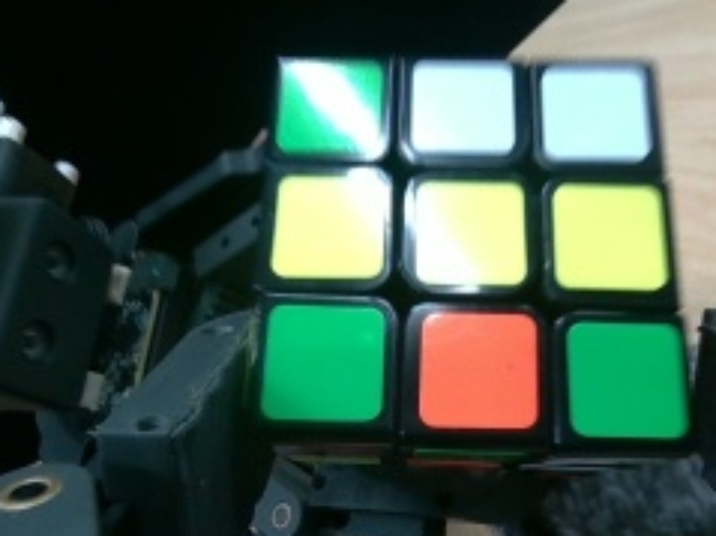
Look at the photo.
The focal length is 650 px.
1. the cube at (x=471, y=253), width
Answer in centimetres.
1.5 centimetres
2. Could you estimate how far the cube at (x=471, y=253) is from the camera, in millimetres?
86 millimetres
